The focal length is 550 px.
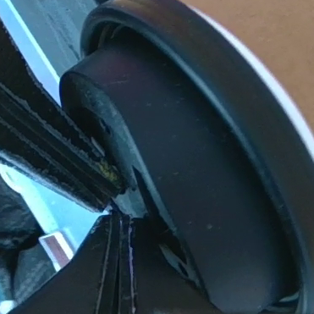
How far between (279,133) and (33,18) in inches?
14.32

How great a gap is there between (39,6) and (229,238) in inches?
13.34

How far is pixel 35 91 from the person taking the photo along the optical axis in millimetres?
118

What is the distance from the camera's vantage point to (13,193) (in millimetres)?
1006

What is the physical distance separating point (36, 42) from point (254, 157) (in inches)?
14.96

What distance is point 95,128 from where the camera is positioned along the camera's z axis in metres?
0.13

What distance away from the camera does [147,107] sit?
104 mm

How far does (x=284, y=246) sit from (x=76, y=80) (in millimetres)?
56

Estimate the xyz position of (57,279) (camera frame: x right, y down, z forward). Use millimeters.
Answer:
(-18, 22, 96)

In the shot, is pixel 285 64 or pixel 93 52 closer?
pixel 285 64

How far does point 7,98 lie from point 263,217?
0.06 m

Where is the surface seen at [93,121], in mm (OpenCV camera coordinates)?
(-15, -8, 125)

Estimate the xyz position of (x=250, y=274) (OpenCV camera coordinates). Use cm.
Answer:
(1.8, 2.2, 10.4)

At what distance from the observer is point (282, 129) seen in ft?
0.32

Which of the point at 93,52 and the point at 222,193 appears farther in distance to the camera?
the point at 93,52

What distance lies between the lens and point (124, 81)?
108mm

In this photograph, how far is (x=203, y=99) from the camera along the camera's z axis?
0.10 meters

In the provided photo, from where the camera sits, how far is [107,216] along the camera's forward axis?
139mm

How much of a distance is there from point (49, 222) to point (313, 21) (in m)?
0.70

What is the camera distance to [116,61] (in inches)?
4.49
